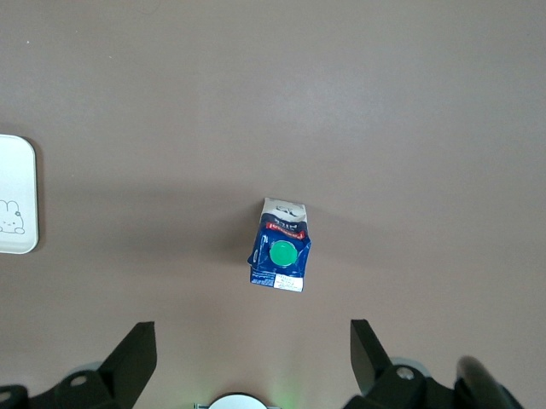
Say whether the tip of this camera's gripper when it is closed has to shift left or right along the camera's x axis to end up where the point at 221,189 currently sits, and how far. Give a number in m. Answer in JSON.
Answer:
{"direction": "left", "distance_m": 0.088}

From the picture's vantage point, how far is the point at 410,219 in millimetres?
625

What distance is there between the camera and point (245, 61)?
1.859 feet

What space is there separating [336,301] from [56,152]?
0.60m

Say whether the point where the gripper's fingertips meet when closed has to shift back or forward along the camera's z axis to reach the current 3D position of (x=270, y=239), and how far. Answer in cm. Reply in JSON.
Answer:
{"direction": "forward", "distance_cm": 26.9}

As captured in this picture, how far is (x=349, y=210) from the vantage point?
620mm

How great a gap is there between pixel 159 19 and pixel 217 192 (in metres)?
0.31

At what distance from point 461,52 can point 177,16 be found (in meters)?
0.49

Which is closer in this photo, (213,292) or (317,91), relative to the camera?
(317,91)

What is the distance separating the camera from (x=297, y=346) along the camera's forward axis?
67.8cm

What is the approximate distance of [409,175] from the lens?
608 millimetres

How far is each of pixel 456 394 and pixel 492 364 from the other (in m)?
0.77

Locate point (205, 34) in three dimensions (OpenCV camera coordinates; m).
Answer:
(-0.119, -0.292, 0.557)

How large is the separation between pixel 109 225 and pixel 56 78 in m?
0.27

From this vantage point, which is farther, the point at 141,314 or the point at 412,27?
the point at 141,314

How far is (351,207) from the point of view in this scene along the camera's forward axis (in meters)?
0.62

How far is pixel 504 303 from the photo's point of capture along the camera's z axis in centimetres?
66.2

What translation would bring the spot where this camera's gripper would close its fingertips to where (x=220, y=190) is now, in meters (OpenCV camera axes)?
(-0.090, -0.088, 0.448)

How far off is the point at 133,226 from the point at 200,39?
358 mm

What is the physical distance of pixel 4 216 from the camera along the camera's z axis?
0.61m

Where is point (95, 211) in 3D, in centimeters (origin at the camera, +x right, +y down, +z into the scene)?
(-33.9, 1.1, 61.8)

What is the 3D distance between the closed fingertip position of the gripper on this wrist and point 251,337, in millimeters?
552

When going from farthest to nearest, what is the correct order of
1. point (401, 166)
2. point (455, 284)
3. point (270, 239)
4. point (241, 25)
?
point (455, 284) → point (401, 166) → point (241, 25) → point (270, 239)

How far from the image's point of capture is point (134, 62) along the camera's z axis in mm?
566

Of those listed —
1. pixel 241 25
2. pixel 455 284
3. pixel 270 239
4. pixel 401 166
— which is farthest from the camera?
pixel 455 284

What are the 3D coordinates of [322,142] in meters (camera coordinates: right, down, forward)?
(0.084, -0.114, 0.595)

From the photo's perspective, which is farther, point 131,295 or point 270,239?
point 131,295
